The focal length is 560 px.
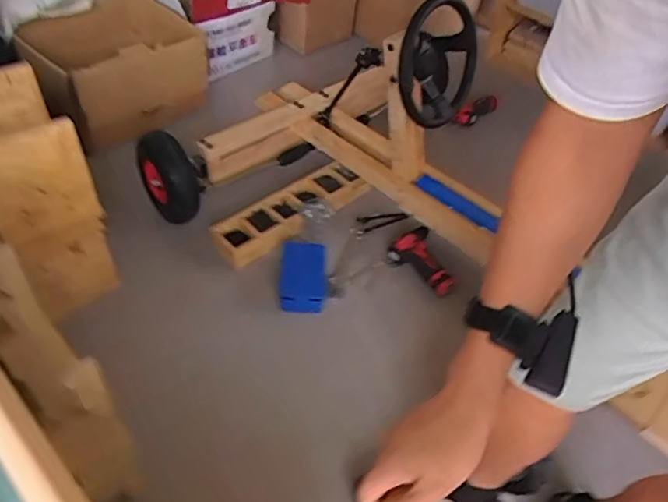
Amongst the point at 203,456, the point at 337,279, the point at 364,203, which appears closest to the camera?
the point at 203,456

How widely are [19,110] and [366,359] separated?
3.155 ft

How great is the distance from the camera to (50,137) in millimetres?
1076

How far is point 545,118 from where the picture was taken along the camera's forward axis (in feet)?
1.457

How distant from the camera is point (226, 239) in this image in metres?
1.454

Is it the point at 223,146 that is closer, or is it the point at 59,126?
the point at 59,126

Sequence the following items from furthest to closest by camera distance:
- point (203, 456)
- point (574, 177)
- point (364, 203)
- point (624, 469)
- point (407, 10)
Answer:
1. point (407, 10)
2. point (364, 203)
3. point (203, 456)
4. point (624, 469)
5. point (574, 177)

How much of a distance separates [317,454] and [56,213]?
2.473 feet

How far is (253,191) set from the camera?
5.272 feet

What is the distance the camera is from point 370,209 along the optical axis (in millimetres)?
1640

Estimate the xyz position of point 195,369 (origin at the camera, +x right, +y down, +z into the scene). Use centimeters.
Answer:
(-32.7, 27.9, 131.5)

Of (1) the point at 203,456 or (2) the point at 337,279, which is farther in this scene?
(2) the point at 337,279

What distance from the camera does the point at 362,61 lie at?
1465mm

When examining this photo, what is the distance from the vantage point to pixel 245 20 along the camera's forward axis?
2.006 meters

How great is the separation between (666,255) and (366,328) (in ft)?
2.874

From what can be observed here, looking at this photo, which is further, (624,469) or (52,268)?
(52,268)

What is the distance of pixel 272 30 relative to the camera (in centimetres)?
211.3

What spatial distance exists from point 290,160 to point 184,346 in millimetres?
657

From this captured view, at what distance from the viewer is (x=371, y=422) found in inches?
48.93

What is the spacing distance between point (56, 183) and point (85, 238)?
14.2 centimetres

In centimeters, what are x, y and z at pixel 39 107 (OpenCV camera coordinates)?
(-65.9, -31.9, 124.1)

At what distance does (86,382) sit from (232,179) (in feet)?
3.065

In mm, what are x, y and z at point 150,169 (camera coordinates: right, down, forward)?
(-479, -212, 1449)
